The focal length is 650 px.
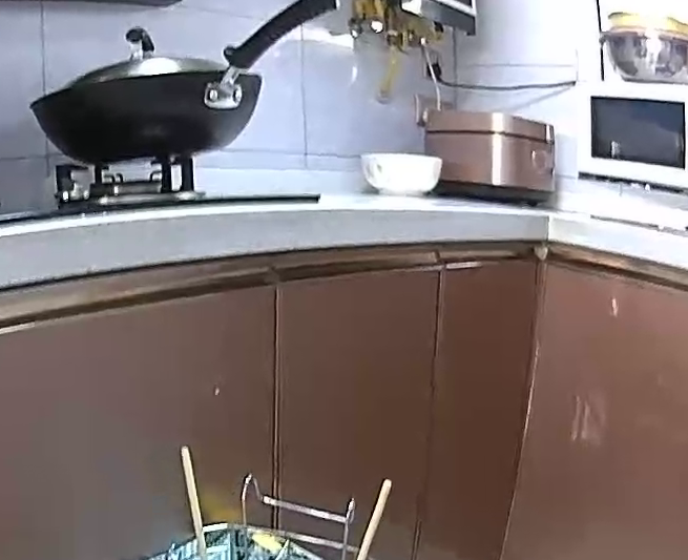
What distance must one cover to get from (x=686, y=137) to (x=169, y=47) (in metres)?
1.124

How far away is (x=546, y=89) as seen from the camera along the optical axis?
63.82 inches

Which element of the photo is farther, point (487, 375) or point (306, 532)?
point (487, 375)

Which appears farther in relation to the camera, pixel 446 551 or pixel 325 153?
pixel 325 153

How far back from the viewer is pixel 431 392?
0.911 metres

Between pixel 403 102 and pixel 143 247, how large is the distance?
1.248 meters

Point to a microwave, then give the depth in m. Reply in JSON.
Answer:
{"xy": [644, 138], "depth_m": 1.432}

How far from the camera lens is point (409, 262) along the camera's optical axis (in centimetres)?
83.2

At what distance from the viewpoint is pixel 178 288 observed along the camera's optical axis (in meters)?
0.586

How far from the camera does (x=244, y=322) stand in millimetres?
648

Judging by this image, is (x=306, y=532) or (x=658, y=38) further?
(x=658, y=38)

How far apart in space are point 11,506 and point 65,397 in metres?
0.109

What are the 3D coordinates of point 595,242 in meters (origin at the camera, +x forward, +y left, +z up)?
(1.035, -0.420, 0.083)

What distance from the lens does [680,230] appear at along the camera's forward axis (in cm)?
139.5

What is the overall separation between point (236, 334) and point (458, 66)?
1390 millimetres

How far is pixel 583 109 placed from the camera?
155.1cm

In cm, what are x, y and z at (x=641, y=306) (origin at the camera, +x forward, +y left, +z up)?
(98.3, -48.5, -1.4)

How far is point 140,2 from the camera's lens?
43.15 inches

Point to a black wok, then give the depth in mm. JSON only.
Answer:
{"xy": [150, 113], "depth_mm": 765}
